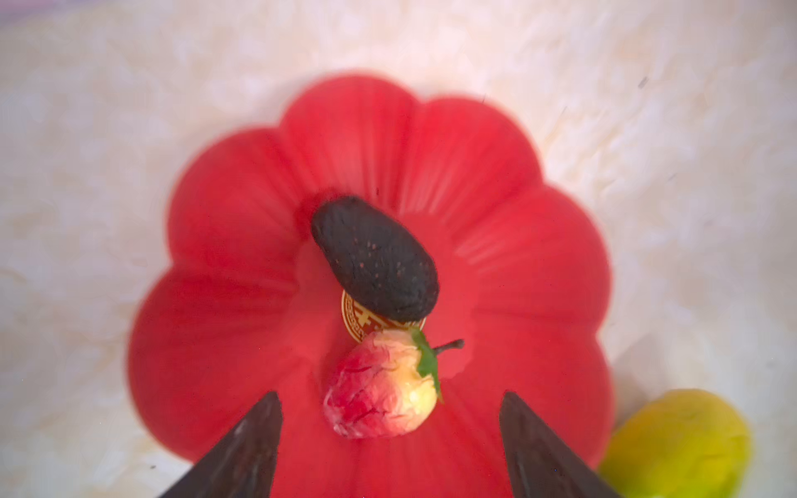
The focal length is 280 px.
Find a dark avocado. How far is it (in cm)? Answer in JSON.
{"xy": [383, 267], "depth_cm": 15.2}
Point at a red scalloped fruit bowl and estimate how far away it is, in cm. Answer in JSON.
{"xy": [239, 330], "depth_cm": 16.3}
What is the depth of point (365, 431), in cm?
14.8
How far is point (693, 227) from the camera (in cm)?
23.2
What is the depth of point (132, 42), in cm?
21.2
